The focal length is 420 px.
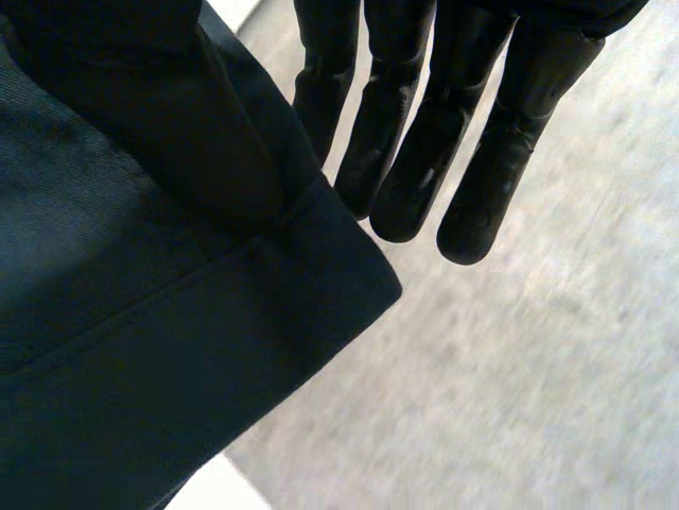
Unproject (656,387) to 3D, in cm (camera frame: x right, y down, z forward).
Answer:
(44.9, 19.0, 58.1)

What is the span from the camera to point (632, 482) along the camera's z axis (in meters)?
0.566

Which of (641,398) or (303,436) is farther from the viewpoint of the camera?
(303,436)

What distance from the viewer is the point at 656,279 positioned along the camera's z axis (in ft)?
1.987

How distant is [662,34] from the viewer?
66.6 centimetres

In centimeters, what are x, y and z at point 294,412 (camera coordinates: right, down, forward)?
(-7.2, 28.1, 72.8)

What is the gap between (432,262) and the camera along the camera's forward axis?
710 millimetres

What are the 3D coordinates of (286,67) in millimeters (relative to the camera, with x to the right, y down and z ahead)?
(-104, -392, 888)

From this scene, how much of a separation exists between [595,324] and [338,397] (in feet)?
1.368

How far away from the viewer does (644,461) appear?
1.862 feet

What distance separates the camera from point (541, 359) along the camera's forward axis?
630mm

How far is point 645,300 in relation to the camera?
60.5 centimetres

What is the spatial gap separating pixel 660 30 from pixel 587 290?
44.0 cm

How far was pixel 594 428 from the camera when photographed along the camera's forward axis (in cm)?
59.2

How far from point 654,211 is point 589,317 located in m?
0.186

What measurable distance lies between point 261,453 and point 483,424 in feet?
1.243

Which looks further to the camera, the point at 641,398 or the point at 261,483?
the point at 261,483

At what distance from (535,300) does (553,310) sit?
3.0 cm

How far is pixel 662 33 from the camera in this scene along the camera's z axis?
0.666 m

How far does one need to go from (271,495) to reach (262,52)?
0.881 metres
